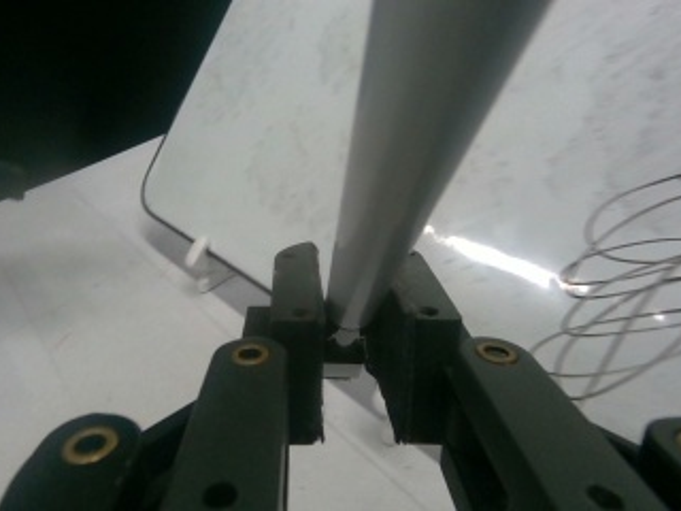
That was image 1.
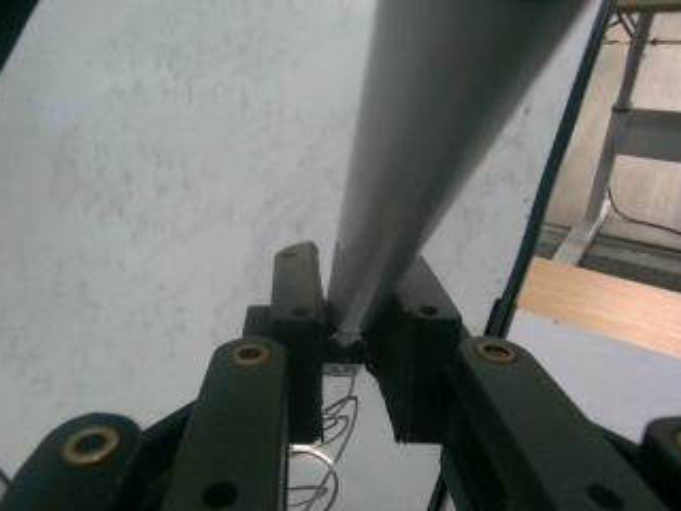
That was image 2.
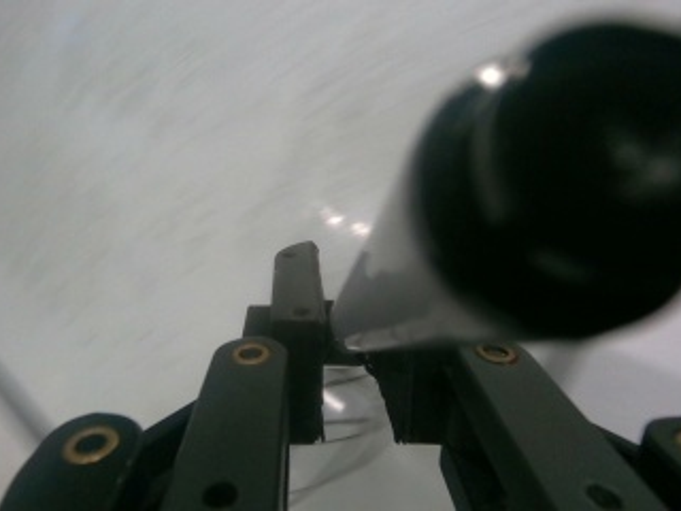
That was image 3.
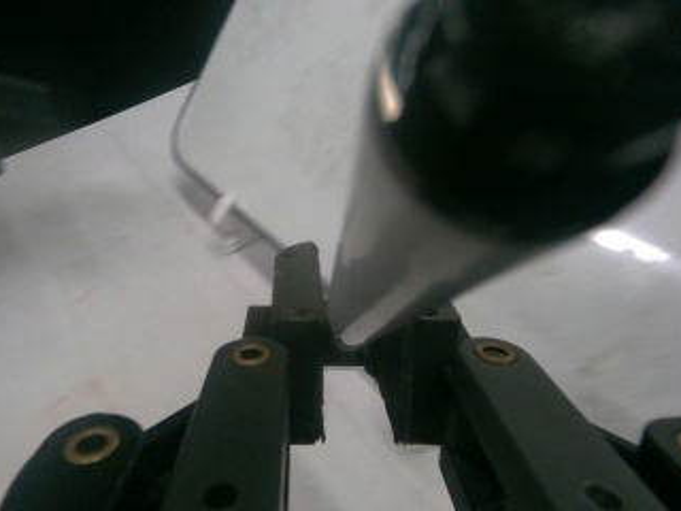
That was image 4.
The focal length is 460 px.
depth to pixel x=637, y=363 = 14 cm
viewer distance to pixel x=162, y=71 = 54 cm
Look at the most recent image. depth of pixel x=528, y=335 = 16 cm
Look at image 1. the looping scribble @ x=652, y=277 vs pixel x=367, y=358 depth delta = 7 cm
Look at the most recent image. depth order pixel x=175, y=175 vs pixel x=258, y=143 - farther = pixel x=175, y=175
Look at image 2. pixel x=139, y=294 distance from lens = 20 cm
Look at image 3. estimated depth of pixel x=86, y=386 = 17 cm
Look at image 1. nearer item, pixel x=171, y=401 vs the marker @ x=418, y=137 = the marker @ x=418, y=137
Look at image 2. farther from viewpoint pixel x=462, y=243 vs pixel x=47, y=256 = pixel x=47, y=256
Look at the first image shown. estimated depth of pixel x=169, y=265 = 35 cm
